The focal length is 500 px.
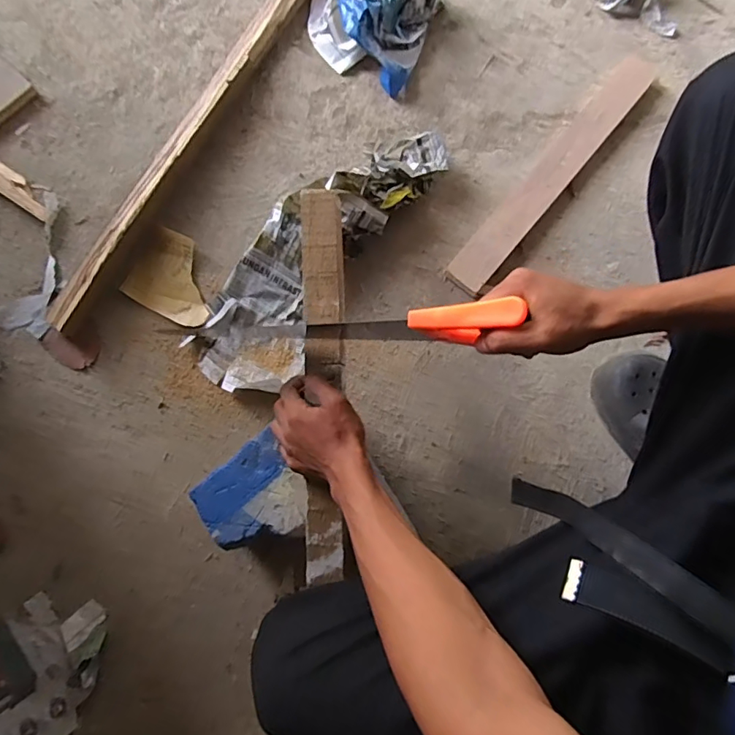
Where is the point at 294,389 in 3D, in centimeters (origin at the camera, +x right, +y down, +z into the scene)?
(-8.1, 2.4, 54.9)

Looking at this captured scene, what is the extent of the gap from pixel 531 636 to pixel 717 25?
990 mm

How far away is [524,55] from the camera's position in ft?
2.609

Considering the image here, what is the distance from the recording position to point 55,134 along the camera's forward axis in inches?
29.81

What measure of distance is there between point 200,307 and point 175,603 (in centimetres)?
39.4

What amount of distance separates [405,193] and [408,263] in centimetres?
9.6

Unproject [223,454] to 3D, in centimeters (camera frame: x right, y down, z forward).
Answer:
(-19.5, 11.8, 67.5)

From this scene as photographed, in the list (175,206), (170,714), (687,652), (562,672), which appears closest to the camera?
(687,652)

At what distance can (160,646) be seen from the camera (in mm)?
624

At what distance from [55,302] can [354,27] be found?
0.571 metres

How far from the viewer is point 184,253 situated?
28.18 inches

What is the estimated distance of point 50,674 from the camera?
61.8 cm

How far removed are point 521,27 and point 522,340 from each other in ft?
2.260

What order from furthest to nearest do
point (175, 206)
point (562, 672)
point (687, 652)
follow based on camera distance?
1. point (175, 206)
2. point (562, 672)
3. point (687, 652)

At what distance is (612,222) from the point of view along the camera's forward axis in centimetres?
74.7

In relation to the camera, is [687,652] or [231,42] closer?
[687,652]

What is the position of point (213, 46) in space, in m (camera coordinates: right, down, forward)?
(-0.246, -0.513, 0.793)

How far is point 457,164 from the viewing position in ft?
2.491

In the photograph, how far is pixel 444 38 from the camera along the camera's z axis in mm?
798

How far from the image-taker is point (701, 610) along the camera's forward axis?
1.104ft

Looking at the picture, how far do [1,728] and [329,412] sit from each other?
0.575m

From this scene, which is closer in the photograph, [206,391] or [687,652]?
[687,652]

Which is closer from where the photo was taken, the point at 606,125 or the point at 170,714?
the point at 170,714
